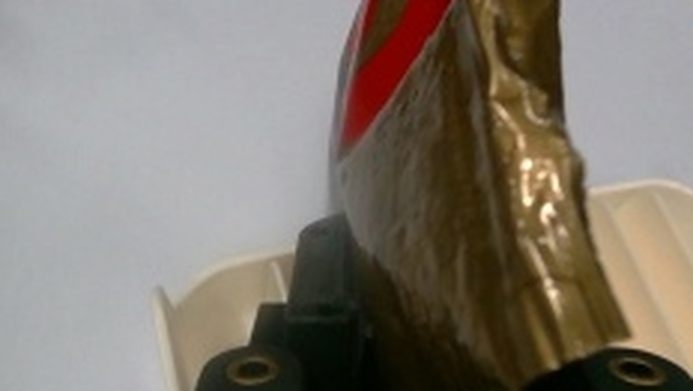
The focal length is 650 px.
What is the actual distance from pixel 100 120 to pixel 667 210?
24.9cm

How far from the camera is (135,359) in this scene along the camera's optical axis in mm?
247

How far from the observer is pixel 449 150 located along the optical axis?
0.066 metres

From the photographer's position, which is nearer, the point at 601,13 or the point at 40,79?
the point at 40,79

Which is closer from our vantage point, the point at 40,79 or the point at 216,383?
the point at 216,383

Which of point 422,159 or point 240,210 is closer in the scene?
point 422,159

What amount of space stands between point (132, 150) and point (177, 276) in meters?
0.065

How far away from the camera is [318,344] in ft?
0.253

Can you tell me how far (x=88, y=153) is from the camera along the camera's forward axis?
0.950 feet

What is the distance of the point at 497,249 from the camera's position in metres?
0.058

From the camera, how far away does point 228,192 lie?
0.293 metres

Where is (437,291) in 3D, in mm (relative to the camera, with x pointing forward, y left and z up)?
(68, -10, -10)

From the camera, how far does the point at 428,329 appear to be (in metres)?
0.070

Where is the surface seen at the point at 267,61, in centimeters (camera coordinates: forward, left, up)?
(33.7, 4.1, 6.8)

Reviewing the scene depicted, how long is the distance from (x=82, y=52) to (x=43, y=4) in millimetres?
36

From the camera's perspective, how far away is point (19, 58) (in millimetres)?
309

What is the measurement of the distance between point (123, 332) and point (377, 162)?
0.201m
